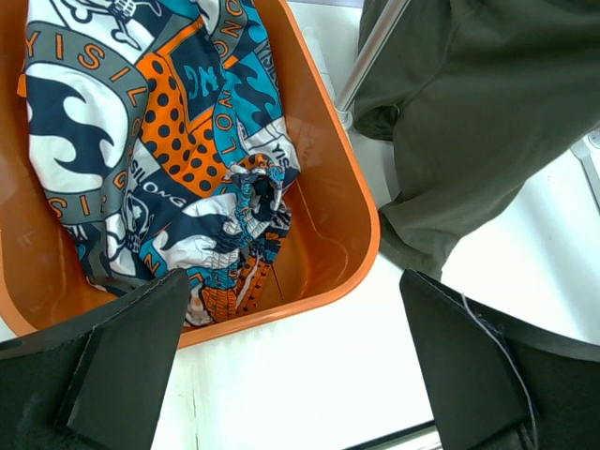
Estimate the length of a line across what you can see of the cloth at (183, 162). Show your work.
True size ≈ 25.0 cm
Edge pixels: (32, 162), (297, 162)
Size in pixels = 297 − 32 = 265 px
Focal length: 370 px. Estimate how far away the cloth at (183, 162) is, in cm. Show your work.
Distance = focal length × true size / size in pixels = 370 × 25.0 / 265 = 34.9 cm
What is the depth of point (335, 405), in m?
0.401
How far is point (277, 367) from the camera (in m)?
0.401
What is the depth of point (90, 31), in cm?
29.4
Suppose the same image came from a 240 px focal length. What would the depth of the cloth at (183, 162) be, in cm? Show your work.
Distance = focal length × true size / size in pixels = 240 × 25.0 / 265 = 22.6 cm
